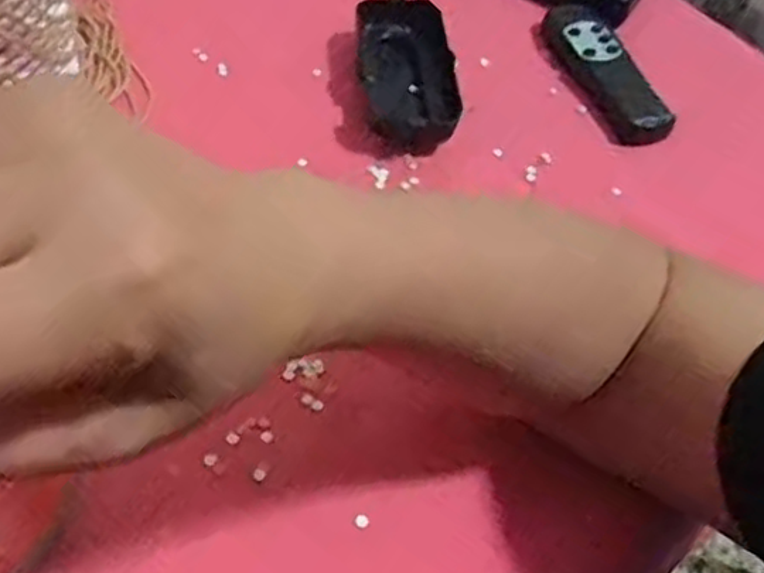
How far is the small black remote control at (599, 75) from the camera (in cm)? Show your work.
Edges: (557, 6), (653, 144)
Physical size across the line of sight ~ 10.1 cm
Size in pixels = sqrt((653 - 557)**2 + (144 - 6)**2) = 168 px
Focal length ~ 870 px
Distance = focal length * physical size / size in pixels = 870 * 10.1 / 168 = 52.3 cm
